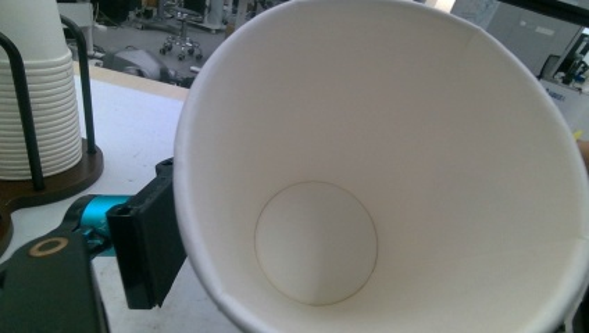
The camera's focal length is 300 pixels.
less depth (the spot at (152, 120) vs the cup @ (316, 243))	The cup @ (316, 243)
estimated depth of the spot at (79, 49)	248 mm
the spot at (20, 68) camera distance	192 mm
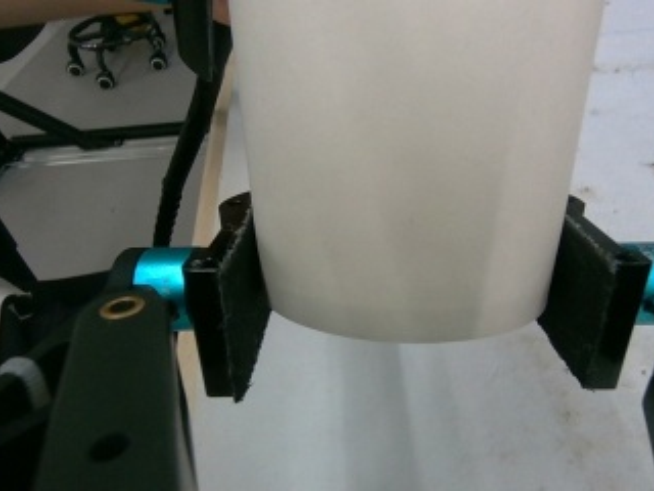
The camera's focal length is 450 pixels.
less depth (the spot at (473, 58) vs the spot at (131, 123))	The spot at (473, 58)
estimated depth of the spot at (254, 334)	91 mm
the cup @ (409, 174) camera distance	66 mm
